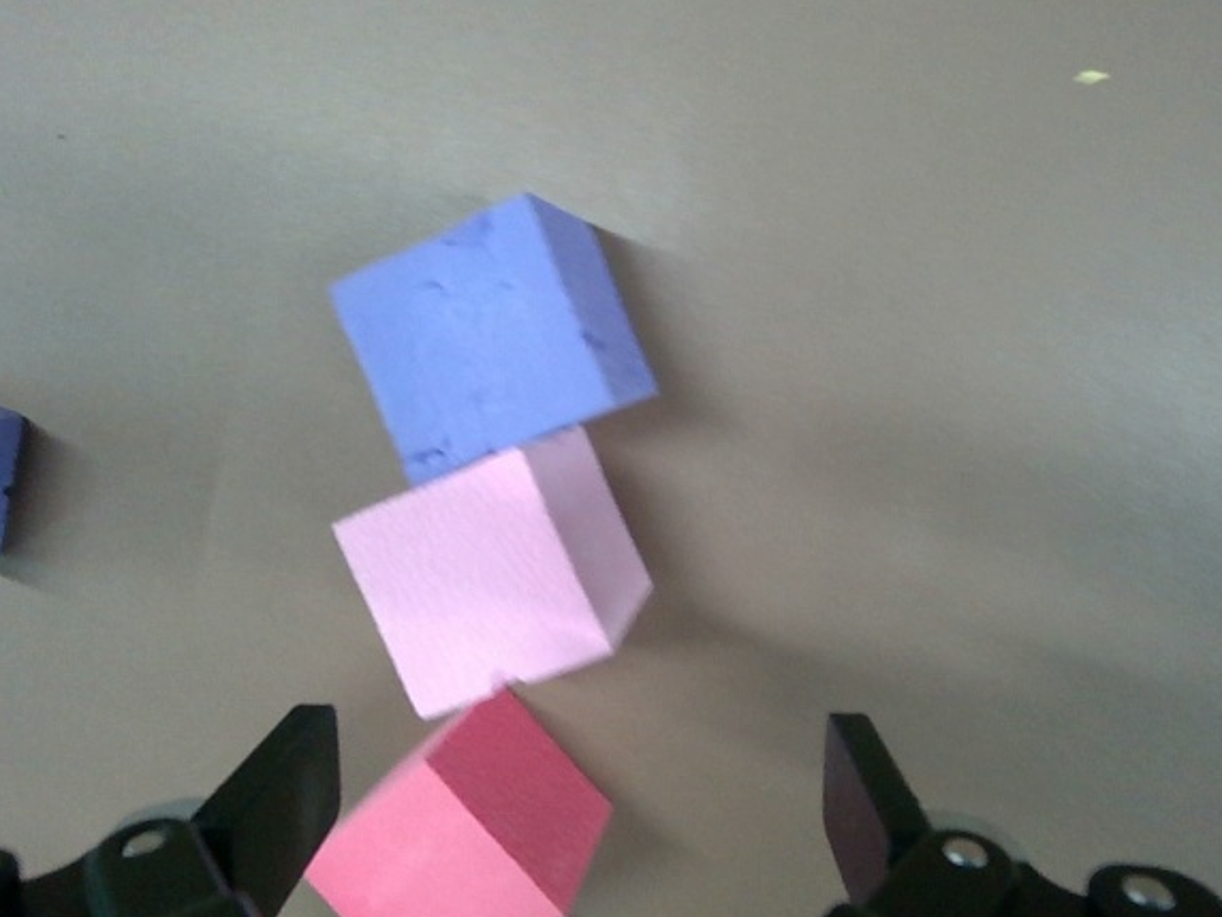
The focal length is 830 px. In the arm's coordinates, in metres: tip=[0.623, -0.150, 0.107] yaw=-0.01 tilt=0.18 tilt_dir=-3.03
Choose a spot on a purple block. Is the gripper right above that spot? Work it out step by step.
Purple block: pixel (490, 338)
Going straight down, the gripper lands at: (664, 592)
Gap right in the picture ~ -0.035 m
Gap up in the picture ~ 0.084 m
Picture right, in the arm's axes = (cos(yaw), sin(yaw)) = (cos(-0.01), sin(-0.01)) = (1.000, -0.010)
Picture up, in the arm's axes = (-sin(yaw), cos(yaw)) = (0.010, 1.000)
Move = gap right * picture right + gap up * picture up = -0.035 * (1.000, -0.010) + 0.084 * (0.010, 1.000) = (-0.034, 0.084) m
Target = tip + move = (0.623, -0.150) + (-0.034, 0.084) = (0.589, -0.066) m
Length of the move = sqrt((-0.034)**2 + 0.084**2) = 0.091 m
Lined up (within 0.02 m)? 0.091 >= 0.02, so no
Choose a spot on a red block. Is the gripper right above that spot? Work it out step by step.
Red block: pixel (458, 838)
Going straight down, the gripper lands at: (664, 592)
Gap right in the picture ~ -0.052 m
Gap up in the picture ~ -0.059 m
Picture right, in the arm's axes = (cos(yaw), sin(yaw)) = (cos(-0.01), sin(-0.01)) = (1.000, -0.010)
Picture up, in the arm's axes = (-sin(yaw), cos(yaw)) = (0.010, 1.000)
Move = gap right * picture right + gap up * picture up = -0.052 * (1.000, -0.010) + (-0.059) * (0.010, 1.000) = (-0.053, -0.058) m
Target = tip + move = (0.623, -0.150) + (-0.053, -0.058) = (0.570, -0.208) m
Length of the move = sqrt((-0.053)**2 + (-0.058)**2) = 0.079 m
Lined up (within 0.02 m)? 0.079 >= 0.02, so no
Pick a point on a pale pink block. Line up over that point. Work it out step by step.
Pale pink block: pixel (490, 580)
Going straight down, the gripper lands at: (664, 592)
Gap right in the picture ~ -0.037 m
Gap up in the picture ~ 0.020 m
Picture right, in the arm's axes = (cos(yaw), sin(yaw)) = (cos(-0.01), sin(-0.01)) = (1.000, -0.010)
Picture up, in the arm's axes = (-sin(yaw), cos(yaw)) = (0.010, 1.000)
Move = gap right * picture right + gap up * picture up = -0.037 * (1.000, -0.010) + 0.020 * (0.010, 1.000) = (-0.037, 0.020) m
Target = tip + move = (0.623, -0.150) + (-0.037, 0.020) = (0.586, -0.130) m
Length of the move = sqrt((-0.037)**2 + 0.020**2) = 0.042 m
Lined up before moving (within 0.02 m)? 0.042 >= 0.02, so no
